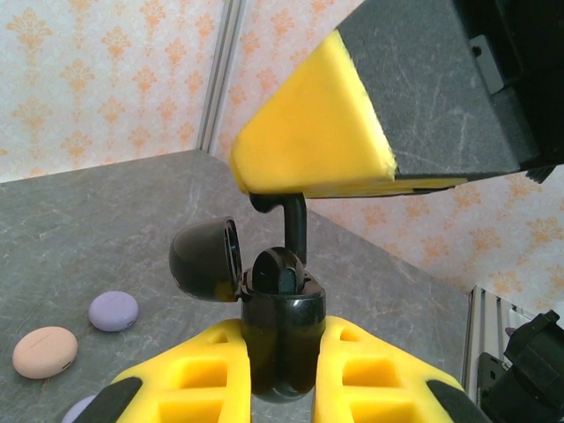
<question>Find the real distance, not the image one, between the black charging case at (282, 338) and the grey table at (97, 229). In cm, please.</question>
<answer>51</answer>
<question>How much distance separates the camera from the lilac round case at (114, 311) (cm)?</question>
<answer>37</answer>
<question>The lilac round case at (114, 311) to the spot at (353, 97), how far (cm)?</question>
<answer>38</answer>
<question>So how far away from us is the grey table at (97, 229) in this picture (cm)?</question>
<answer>51</answer>
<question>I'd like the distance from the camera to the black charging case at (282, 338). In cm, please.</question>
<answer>7</answer>
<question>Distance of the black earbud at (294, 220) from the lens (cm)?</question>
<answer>10</answer>
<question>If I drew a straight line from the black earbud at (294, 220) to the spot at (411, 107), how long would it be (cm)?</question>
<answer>4</answer>
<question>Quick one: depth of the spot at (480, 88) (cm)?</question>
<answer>8</answer>
